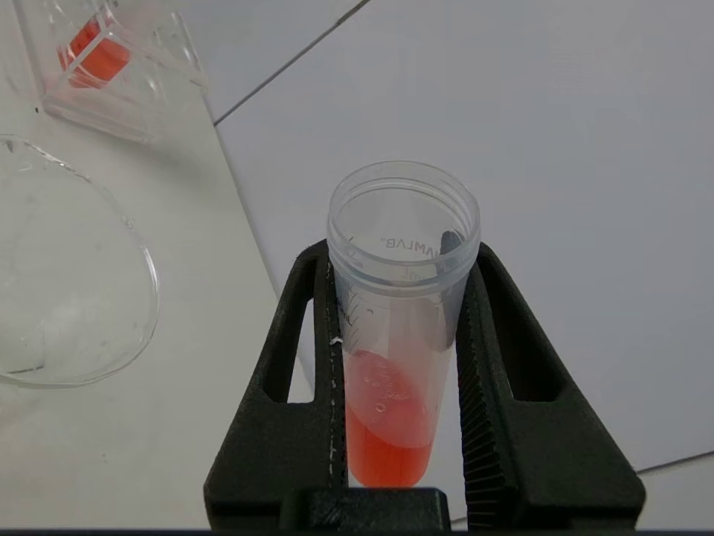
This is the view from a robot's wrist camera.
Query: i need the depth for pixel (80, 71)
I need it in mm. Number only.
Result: 293
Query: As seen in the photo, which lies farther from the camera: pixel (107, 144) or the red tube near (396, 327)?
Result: pixel (107, 144)
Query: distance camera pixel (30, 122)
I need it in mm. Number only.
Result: 285
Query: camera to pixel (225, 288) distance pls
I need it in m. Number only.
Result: 0.369
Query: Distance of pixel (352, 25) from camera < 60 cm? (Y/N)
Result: Y
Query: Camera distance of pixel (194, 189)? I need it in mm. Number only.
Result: 395
